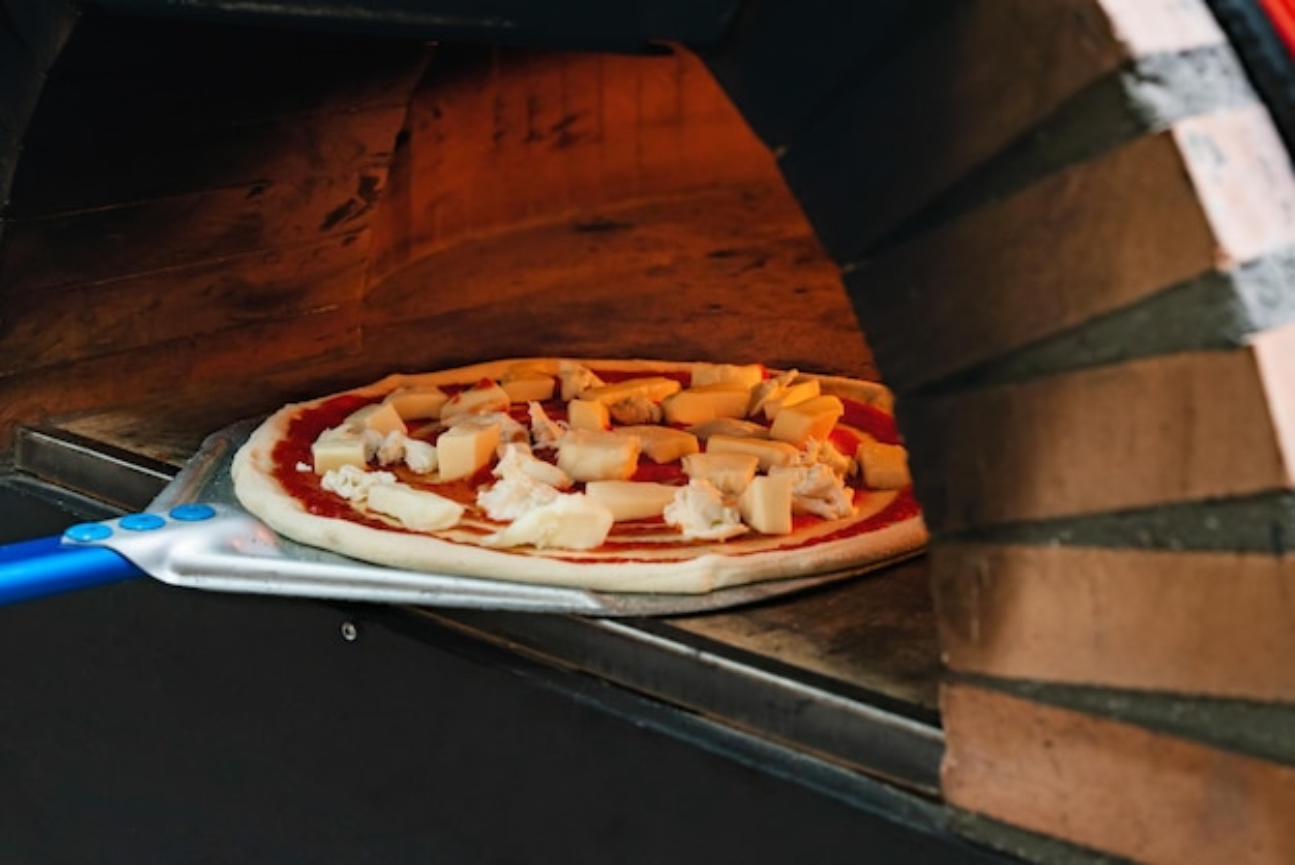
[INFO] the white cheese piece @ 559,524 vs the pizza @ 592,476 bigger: The pizza
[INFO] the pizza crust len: 0.9 feet
